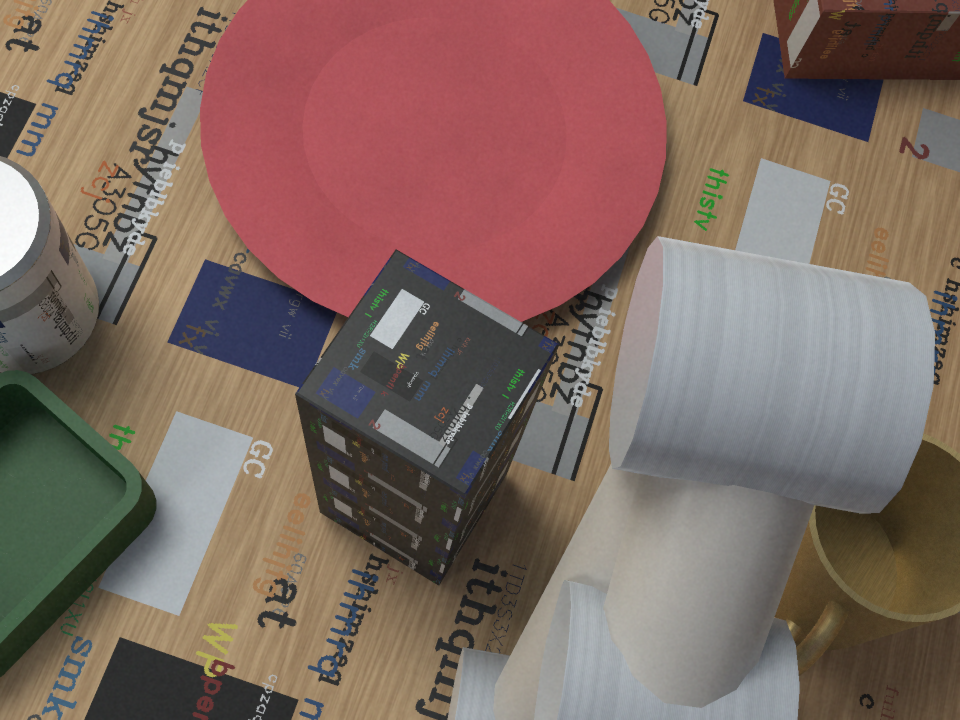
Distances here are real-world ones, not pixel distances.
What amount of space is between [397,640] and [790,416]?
1.057 feet

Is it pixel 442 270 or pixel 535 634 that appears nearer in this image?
pixel 535 634

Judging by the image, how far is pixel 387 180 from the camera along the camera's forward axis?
0.68 meters

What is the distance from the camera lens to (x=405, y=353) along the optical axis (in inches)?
17.35

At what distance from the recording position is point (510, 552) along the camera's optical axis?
2.033 ft

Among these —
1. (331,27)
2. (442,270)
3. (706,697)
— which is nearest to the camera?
(706,697)

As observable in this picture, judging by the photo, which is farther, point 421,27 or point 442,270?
point 421,27

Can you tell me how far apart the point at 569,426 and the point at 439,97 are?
8.25 inches

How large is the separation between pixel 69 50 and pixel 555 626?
1.517 ft

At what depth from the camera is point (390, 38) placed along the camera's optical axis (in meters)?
0.71

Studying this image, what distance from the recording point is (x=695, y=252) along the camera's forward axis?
348mm

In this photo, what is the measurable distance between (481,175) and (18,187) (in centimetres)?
25.4

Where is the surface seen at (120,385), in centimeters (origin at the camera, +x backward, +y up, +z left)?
(-63.3, -1.3, 18.9)

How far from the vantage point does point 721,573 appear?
0.37 m

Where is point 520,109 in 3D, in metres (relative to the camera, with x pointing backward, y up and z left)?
(-0.704, 0.146, -0.024)

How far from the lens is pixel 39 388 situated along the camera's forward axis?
0.59 metres

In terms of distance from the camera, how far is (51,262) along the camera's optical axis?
0.56 metres
